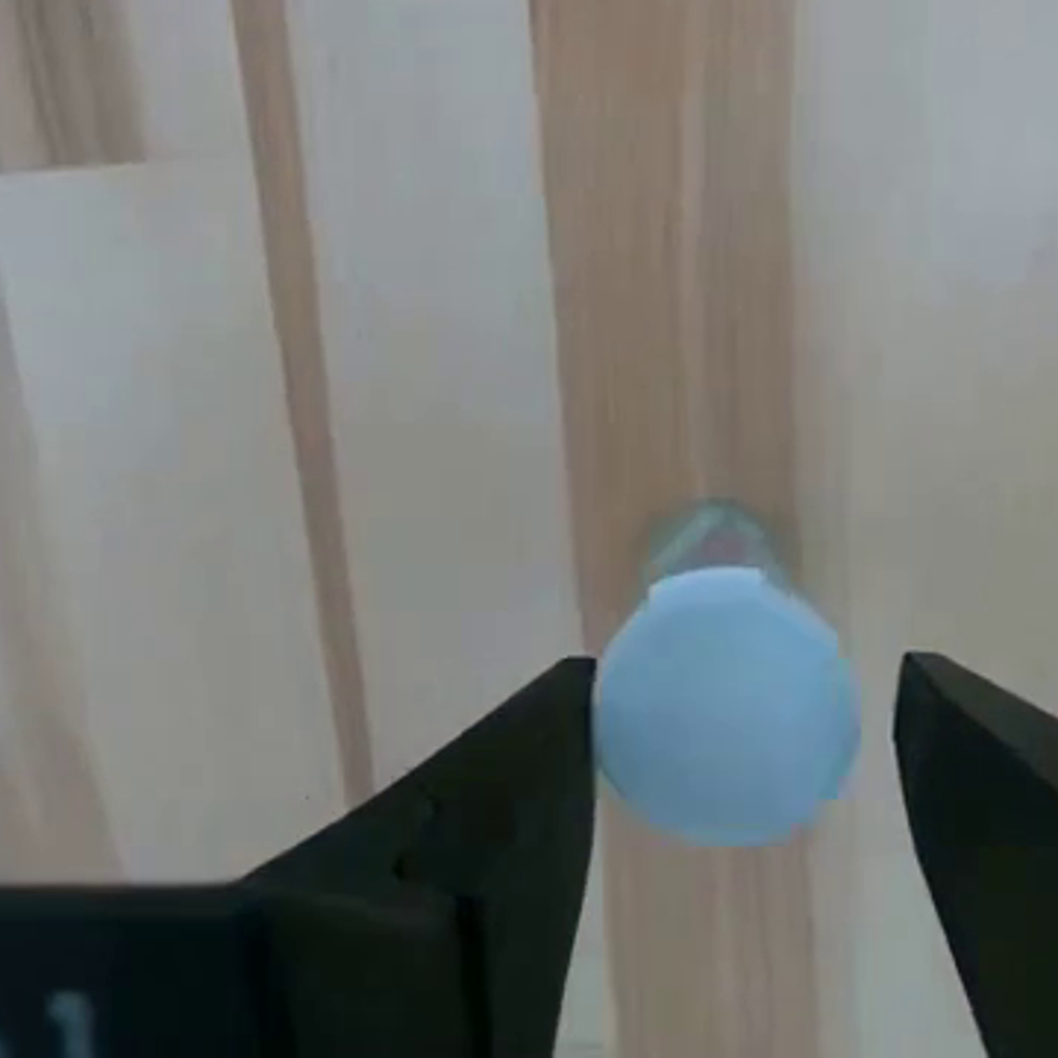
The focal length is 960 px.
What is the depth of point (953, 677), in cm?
9.9
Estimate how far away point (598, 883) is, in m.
0.164
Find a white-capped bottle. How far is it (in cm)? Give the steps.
Pixel: (721, 700)
Edges: (644, 595), (803, 825)
Size in the image = √((803 - 644)² + (825 - 595)²) = 280 px
Real size ≈ 2.6 cm
Depth = focal length × real size / size in the image = 960 × 2.6 / 280 = 8.9 cm
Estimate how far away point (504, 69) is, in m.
0.135
